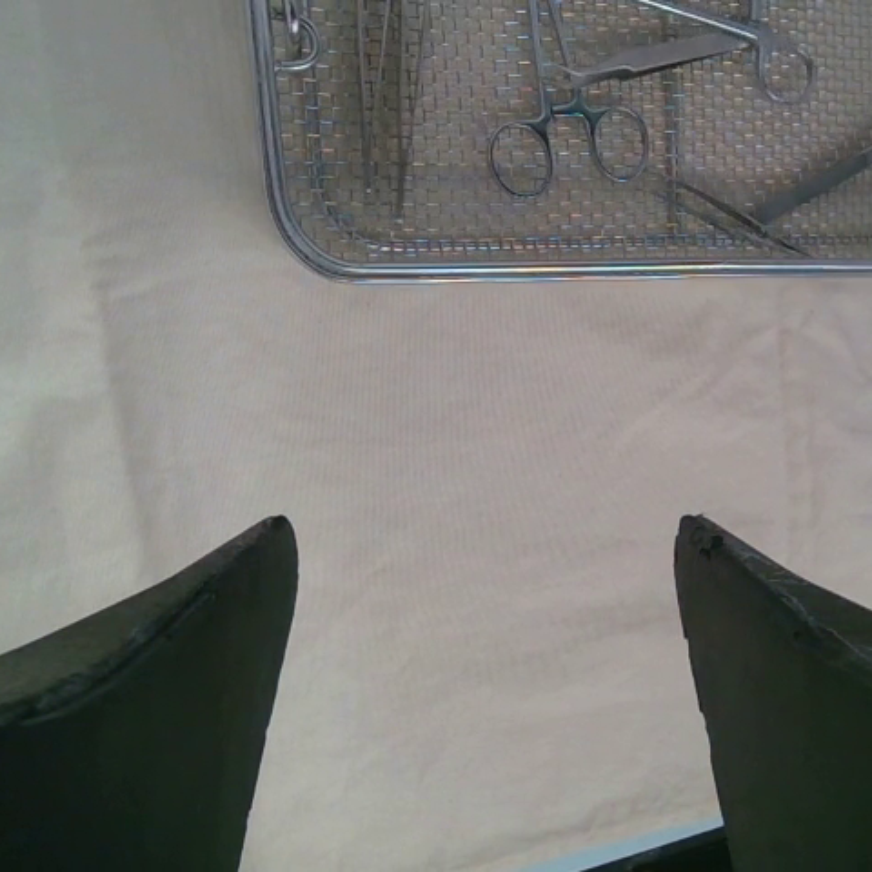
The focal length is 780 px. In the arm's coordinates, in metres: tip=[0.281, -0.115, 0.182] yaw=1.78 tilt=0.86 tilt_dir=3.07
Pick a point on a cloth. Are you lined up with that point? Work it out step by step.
Cloth: pixel (53, 380)
Spot straight below the gripper: (360, 460)
Error right in the picture ≈ -0.108 m
Error up in the picture ≈ 0.032 m
Picture right, in the arm's axes = (cos(yaw), sin(yaw)) = (cos(1.78), sin(1.78)) = (-0.208, 0.978)
Picture up, in the arm's axes = (-sin(yaw), cos(yaw)) = (-0.978, -0.208)
Move = error right × picture right + error up × picture up = -0.108 × (-0.208, 0.978) + 0.032 × (-0.978, -0.208) = (-0.009, -0.112) m
New position = tip + move = (0.281, -0.115) + (-0.009, -0.112) = (0.272, -0.227) m
Distance to move = √((-0.009)² + (-0.112)²) = 0.112 m
Lined up (within 0.02 m)? 0.112 ≥ 0.02, so no
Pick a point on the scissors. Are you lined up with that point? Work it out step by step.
Scissors: pixel (598, 117)
Spot straight below the gripper: (360, 460)
Error right in the picture ≈ 0.102 m
Error up in the picture ≈ 0.142 m
Picture right, in the arm's axes = (cos(yaw), sin(yaw)) = (cos(1.78), sin(1.78)) = (-0.208, 0.978)
Picture up, in the arm's axes = (-sin(yaw), cos(yaw)) = (-0.978, -0.208)
Move = error right × picture right + error up × picture up = 0.102 × (-0.208, 0.978) + 0.142 × (-0.978, -0.208) = (-0.160, 0.070) m
New position = tip + move = (0.281, -0.115) + (-0.160, 0.070) = (0.121, -0.045) m
Distance to move = √((-0.160)² + 0.070²) = 0.175 m
Lined up (within 0.02 m)? 0.175 ≥ 0.02, so no
